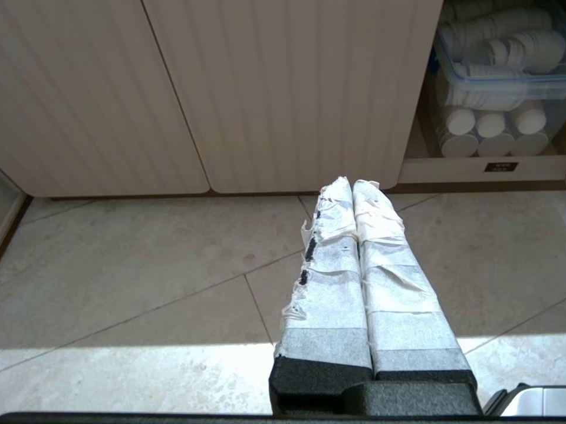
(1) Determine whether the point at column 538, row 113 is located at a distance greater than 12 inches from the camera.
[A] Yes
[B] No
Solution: [A]
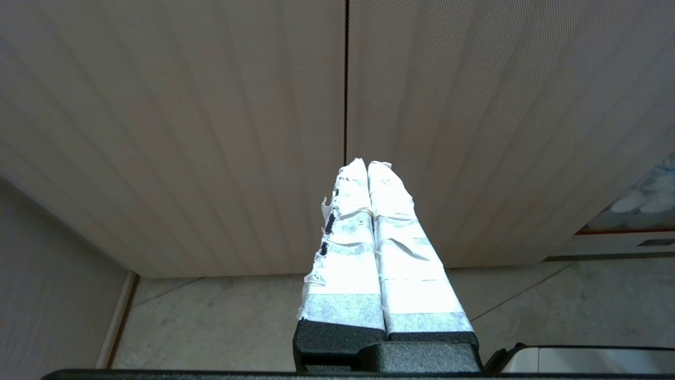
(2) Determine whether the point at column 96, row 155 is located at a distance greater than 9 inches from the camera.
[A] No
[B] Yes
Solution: [B]
